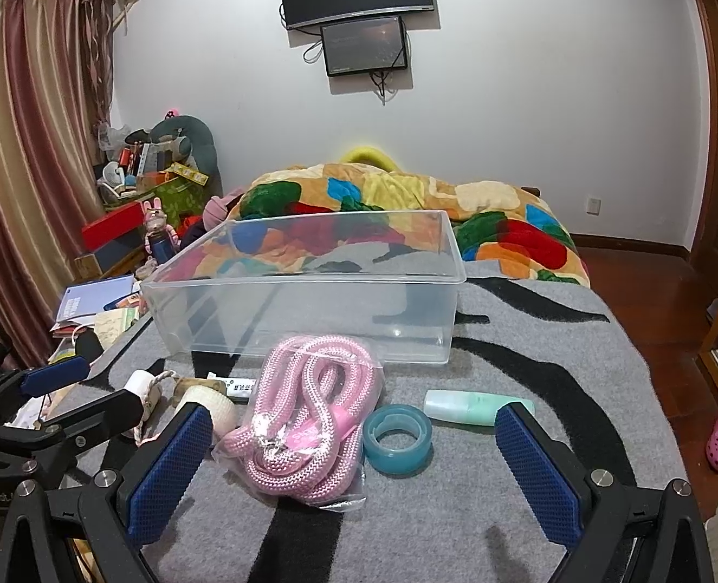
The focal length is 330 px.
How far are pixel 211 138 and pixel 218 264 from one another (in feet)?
5.61

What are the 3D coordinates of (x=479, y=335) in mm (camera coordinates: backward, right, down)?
(-262, 100, 35)

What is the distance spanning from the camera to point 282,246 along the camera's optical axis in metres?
0.38

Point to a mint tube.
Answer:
(473, 405)

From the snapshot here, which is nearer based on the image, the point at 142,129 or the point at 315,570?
the point at 315,570

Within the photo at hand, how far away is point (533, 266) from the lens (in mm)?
580

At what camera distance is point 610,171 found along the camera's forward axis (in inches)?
55.85

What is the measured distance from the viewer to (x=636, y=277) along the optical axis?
4.521ft

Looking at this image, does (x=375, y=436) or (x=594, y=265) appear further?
(x=594, y=265)

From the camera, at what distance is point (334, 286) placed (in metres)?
0.22

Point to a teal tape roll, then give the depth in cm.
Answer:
(397, 438), 18.5 cm

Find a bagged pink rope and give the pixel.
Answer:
[304,424]

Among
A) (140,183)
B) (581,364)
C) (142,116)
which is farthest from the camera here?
(142,116)

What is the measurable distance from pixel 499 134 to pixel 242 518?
5.967ft

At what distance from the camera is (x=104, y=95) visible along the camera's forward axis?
1402 mm

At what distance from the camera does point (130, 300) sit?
75.9 cm

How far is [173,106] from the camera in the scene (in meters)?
1.60

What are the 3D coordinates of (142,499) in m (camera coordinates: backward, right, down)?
(-0.054, -0.050, 0.047)

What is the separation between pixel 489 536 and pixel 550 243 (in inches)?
24.74

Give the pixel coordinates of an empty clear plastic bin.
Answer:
(304, 300)

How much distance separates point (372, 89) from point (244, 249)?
4.842 feet
